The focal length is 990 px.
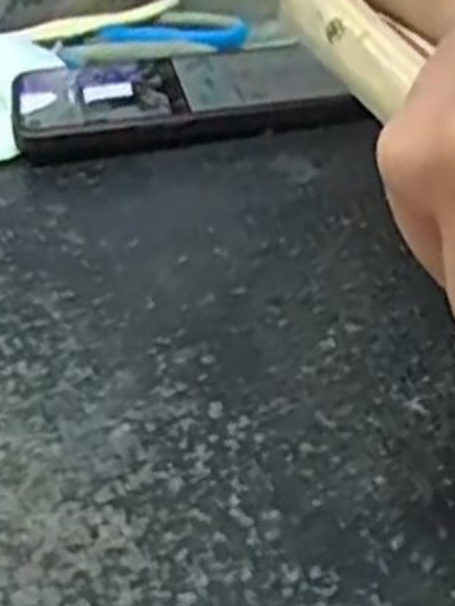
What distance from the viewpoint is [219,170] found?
0.421 m

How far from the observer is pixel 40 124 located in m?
0.431

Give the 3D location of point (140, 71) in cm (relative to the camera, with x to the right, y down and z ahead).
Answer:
(-4.0, -10.6, 47.6)

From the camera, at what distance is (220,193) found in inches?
15.67

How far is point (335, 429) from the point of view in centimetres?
27.5

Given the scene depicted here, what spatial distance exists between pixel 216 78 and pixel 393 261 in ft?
0.552

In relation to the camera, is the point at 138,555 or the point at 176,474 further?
the point at 176,474

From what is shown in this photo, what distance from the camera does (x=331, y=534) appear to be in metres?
0.242

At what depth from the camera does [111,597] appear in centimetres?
23.1

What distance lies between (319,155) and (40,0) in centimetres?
24.0

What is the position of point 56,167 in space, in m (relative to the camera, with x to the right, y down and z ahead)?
(-0.072, -0.056, 0.429)

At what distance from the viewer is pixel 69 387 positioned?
0.995 feet

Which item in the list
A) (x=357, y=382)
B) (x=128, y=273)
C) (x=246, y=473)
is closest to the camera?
(x=246, y=473)

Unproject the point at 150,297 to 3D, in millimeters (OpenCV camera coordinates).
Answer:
(-26, -2, 340)

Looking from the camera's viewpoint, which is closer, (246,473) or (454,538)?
(454,538)

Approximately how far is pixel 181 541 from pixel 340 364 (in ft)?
0.271

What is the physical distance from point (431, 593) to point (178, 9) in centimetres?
45.0

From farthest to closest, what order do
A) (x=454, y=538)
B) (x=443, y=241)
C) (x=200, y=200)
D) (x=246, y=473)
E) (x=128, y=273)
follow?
(x=200, y=200) > (x=128, y=273) > (x=246, y=473) > (x=454, y=538) > (x=443, y=241)

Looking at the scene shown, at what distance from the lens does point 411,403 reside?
28.3 centimetres

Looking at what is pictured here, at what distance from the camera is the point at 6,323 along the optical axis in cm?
33.4

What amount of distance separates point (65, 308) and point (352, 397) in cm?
10.8

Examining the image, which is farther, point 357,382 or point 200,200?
point 200,200

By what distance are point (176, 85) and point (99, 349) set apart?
18.4 centimetres
